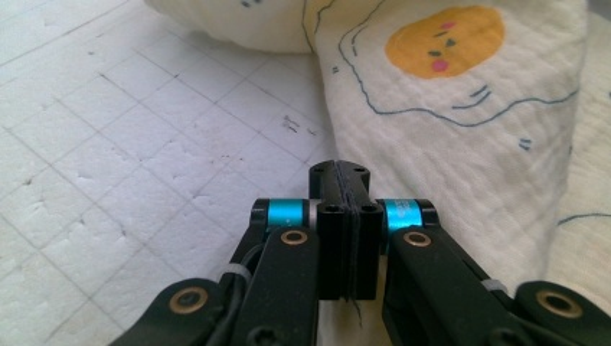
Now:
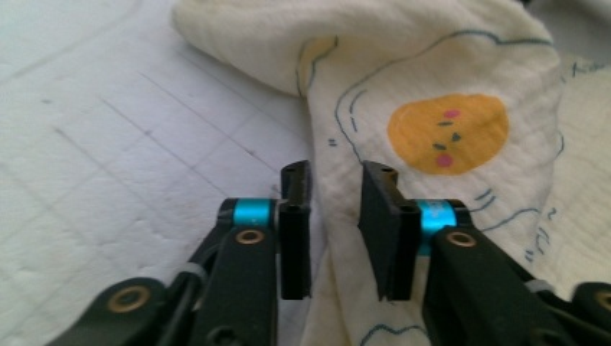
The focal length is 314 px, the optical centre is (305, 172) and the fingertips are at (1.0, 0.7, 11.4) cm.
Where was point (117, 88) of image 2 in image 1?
[149, 42]
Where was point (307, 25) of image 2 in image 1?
out of view
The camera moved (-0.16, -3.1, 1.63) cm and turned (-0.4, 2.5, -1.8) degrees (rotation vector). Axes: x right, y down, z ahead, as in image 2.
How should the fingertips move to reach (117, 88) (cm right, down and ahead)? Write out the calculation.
In image 1: (149, 42)
Lens distortion: small
Without the rotation = (149, 42) rotated by (0.4, -2.5, 1.8) degrees = (135, 31)
Disparity in y = 31 − 88 = -57 px
Pixels from centre = 31 − 172 = -141 px
Depth = (focal length × move down − pixels from centre × move ahead) ÷ disparity = (314 × (-3.1) − (-141) × 1.63) ÷ (-57) = (-973.4 − (-229.83)) ÷ (-57) = -743.57 ÷ (-57) = 13.0 cm
Right of the camera = (x − centre x) × depth ÷ focal length = (117 − 305) × 13.0 ÷ 314 = -7.8 cm
Down from the camera = (y − centre y) × depth ÷ focal length = (88 − 172) × 13.0 ÷ 314 = -3.5 cm
From the fingertips = (right, down, depth) − fingertips = (-7.8, -3.5, 13.0) − (1.0, 0.7, 11.4) = (-8.8, -4.2, 1.6) cm
Between the fingers? no
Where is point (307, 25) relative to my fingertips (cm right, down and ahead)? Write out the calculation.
In image 1: out of view, so can't triangulate
Depth by eye ≈ 11.1 cm
Right of the camera = (x − centre x) × depth ÷ focal length = (307 − 305) × 11.1 ÷ 314 = 0.1 cm
Down from the camera = (y − centre y) × depth ÷ focal length = (25 − 172) × 11.1 ÷ 314 = -5.2 cm
From the fingertips = (right, down, depth) − fingertips = (0.1, -5.2, 11.1) − (1.0, 0.7, 11.4) = (-0.9, -5.9, -0.3) cm
Between the fingers? no
